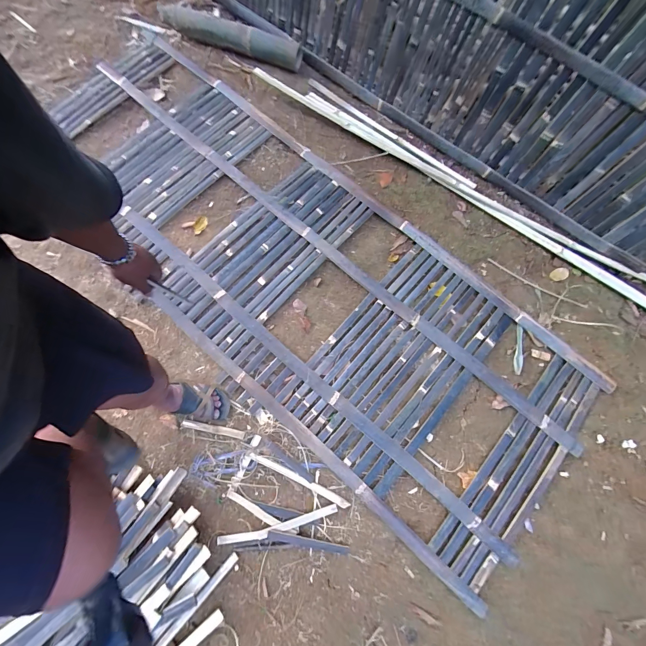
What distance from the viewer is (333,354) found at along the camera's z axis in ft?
3.749

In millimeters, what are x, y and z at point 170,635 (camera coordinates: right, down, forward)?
(-422, 865, 897)

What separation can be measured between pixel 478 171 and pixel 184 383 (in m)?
1.441

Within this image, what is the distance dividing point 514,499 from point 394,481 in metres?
0.379

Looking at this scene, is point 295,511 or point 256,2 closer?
point 295,511

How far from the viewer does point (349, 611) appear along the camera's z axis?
939 millimetres

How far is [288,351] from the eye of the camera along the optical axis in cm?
113.2

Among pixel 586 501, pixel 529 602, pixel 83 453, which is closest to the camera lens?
pixel 83 453

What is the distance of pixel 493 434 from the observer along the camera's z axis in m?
1.094

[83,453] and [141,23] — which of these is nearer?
[83,453]

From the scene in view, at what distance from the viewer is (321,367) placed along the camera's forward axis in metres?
1.134

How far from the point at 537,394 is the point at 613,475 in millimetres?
332

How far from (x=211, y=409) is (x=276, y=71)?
5.246 feet

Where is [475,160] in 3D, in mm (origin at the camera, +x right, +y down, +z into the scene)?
(653, -694, 1389)

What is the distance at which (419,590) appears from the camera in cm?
95.2

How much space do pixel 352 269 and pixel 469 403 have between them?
24.93 inches

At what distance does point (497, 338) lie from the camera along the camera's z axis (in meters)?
1.193

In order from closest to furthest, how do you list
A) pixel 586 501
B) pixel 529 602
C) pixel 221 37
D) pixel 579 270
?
pixel 529 602, pixel 586 501, pixel 579 270, pixel 221 37

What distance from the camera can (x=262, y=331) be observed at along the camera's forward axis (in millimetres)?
1165

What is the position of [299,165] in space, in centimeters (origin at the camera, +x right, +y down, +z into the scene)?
(-10.1, -66.7, 137.9)

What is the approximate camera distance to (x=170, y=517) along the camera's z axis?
999mm

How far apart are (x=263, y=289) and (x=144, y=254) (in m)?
0.636

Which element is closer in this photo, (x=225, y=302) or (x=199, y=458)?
(x=199, y=458)
